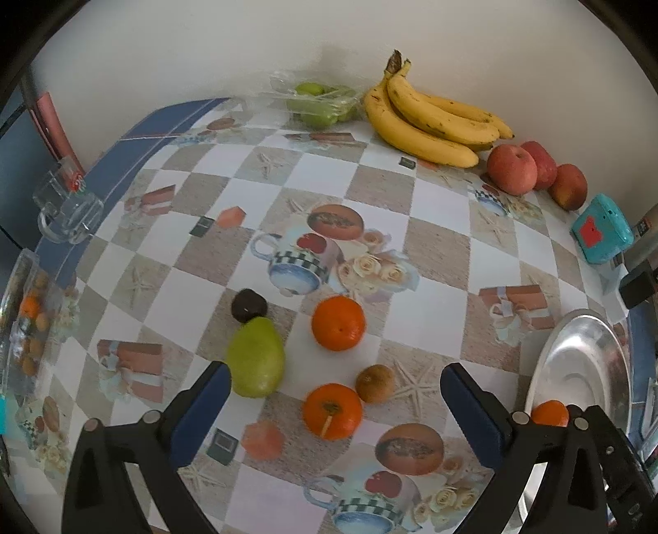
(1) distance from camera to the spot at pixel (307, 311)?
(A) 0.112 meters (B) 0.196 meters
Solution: (B) 0.196 meters
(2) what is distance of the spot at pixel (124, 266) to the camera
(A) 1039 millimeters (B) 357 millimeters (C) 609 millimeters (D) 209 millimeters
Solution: (D) 209 millimeters
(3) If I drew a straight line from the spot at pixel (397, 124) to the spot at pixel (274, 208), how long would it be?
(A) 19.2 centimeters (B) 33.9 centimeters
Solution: (A) 19.2 centimeters
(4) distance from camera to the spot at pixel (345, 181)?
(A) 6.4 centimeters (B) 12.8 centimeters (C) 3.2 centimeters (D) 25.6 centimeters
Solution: (D) 25.6 centimeters
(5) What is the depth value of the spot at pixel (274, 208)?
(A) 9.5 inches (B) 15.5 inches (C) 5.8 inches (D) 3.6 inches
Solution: (A) 9.5 inches
